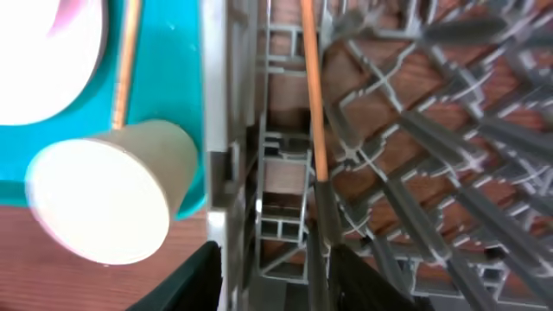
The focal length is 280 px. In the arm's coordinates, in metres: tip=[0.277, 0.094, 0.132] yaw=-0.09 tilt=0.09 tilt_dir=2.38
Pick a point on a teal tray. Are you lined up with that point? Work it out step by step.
Teal tray: pixel (166, 90)
Where the gripper would land: (286, 141)
Gap right in the image ≈ -0.092 m
Gap up in the image ≈ 0.035 m
Image right, in the arm's axes = (cos(yaw), sin(yaw)) = (cos(-0.09), sin(-0.09)) = (0.996, -0.090)
Image up, in the arm's axes = (-sin(yaw), cos(yaw)) = (0.090, 0.996)
Move = gap right · image right + gap up · image up = -0.092 · (0.996, -0.090) + 0.035 · (0.090, 0.996) = (-0.088, 0.043) m
New position = tip + move = (0.277, 0.094) + (-0.088, 0.043) = (0.189, 0.137) m
Distance to move = √((-0.088)² + 0.043²) = 0.098 m
Lined up (within 0.02 m)? 0.098 ≥ 0.02, so no
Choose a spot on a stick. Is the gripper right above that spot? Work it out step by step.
Stick: pixel (130, 59)
Where the gripper would land: (286, 141)
Gap right in the image ≈ -0.114 m
Gap up in the image ≈ 0.057 m
Image right, in the arm's axes = (cos(yaw), sin(yaw)) = (cos(-0.09), sin(-0.09)) = (0.996, -0.090)
Image up, in the arm's axes = (-sin(yaw), cos(yaw)) = (0.090, 0.996)
Move = gap right · image right + gap up · image up = -0.114 · (0.996, -0.090) + 0.057 · (0.090, 0.996) = (-0.108, 0.067) m
New position = tip + move = (0.277, 0.094) + (-0.108, 0.067) = (0.169, 0.161) m
Distance to move = √((-0.108)² + 0.067²) = 0.127 m
Lined up (within 0.02 m)? 0.127 ≥ 0.02, so no
